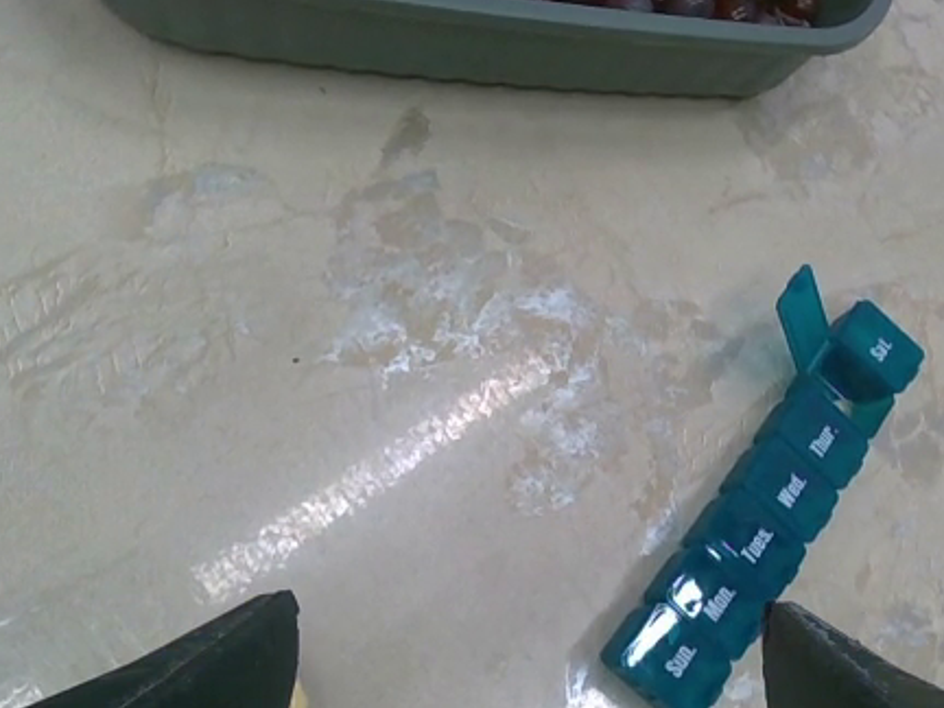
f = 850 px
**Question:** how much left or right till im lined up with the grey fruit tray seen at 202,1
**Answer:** left by 11.3cm

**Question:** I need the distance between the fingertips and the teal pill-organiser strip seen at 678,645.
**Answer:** 16.6cm

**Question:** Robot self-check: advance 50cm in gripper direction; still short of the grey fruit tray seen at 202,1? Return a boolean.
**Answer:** false

